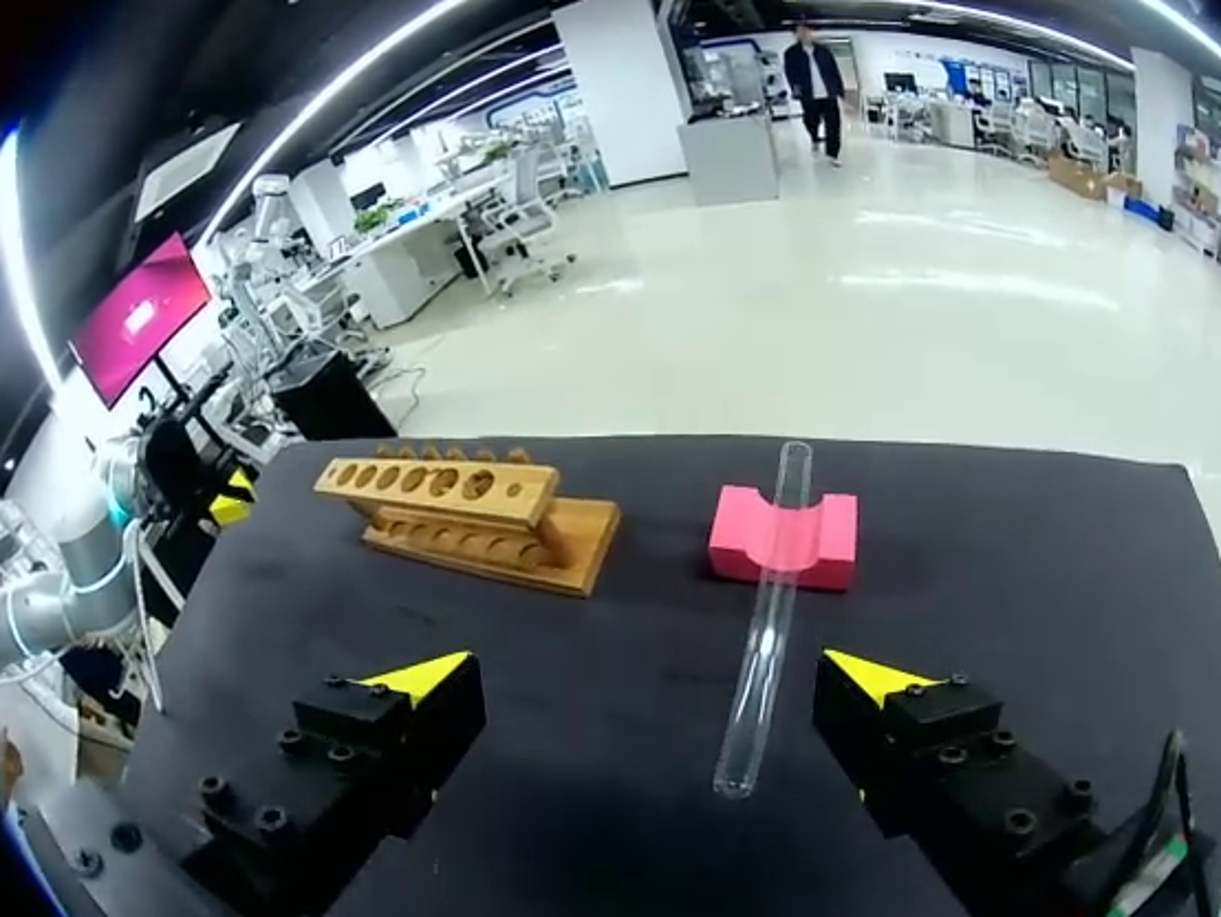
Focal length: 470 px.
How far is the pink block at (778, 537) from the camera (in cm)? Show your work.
True span ≈ 7.7 cm
Edges: (713, 532), (855, 544)
Apparent span = sqrt((855 - 713)^2 + (544 - 532)^2) = 143 px
Depth = focal length * true span / apparent span = 470 * 7.7 / 143 = 25.3 cm
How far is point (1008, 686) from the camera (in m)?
0.185
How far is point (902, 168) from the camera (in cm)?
326.9
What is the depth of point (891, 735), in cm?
6.8
